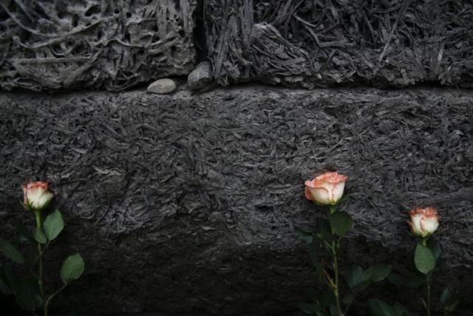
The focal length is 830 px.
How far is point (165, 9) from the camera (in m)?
1.19
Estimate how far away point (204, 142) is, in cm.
120.3
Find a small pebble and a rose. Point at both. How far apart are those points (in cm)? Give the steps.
Small pebble: pixel (162, 86), depth ≈ 120.3 cm
Rose: pixel (326, 188), depth ≈ 116.1 cm
Difference across the image ≈ 27.5 cm
Depth difference = 120.3 - 116.1 = 4.2 cm
Straight-line distance = √(difference across the image² + depth difference²) = √(27.5² + 4.2²) = 27.8 cm
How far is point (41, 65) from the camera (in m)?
1.21
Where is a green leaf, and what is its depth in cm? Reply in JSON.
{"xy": [53, 225], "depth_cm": 121.5}
